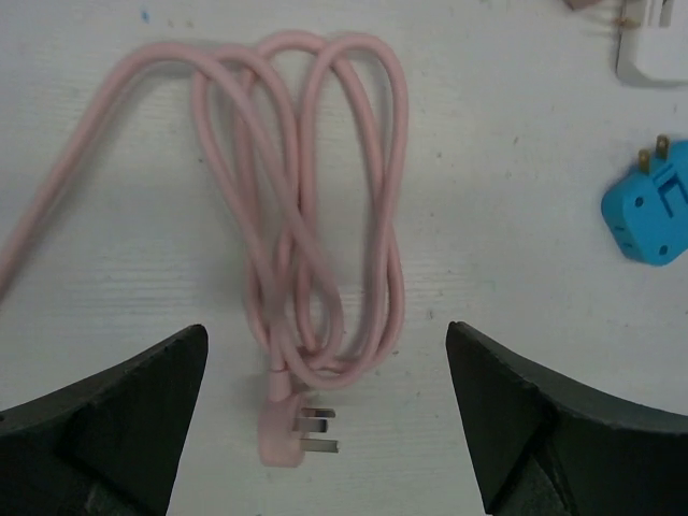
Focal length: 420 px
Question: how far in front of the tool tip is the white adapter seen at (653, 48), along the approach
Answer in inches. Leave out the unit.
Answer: 5.5

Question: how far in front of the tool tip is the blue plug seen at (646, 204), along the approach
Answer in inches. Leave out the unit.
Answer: 3.7

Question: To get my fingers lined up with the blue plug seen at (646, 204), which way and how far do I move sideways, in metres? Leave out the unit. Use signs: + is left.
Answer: -0.173

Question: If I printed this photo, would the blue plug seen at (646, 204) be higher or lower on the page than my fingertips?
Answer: higher

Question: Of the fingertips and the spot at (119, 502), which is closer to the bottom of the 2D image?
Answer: the spot at (119, 502)

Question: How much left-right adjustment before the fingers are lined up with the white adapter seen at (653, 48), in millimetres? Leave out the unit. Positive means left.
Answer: -164

